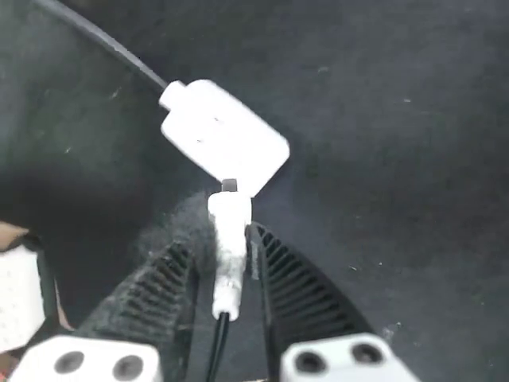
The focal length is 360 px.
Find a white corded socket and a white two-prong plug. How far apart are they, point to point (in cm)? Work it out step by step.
White corded socket: pixel (224, 143), depth: about 14.9 cm
White two-prong plug: pixel (229, 216), depth: about 12.3 cm
Gap across the image: about 2.8 cm
Depth gap = 14.9 - 12.3 = 2.6 cm
Straight-line distance = sqrt(gap across the image^2 + depth gap^2) = sqrt(2.8^2 + 2.6^2) = 3.8 cm
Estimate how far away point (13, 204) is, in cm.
18.3
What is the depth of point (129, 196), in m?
0.179
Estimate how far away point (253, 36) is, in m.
0.149
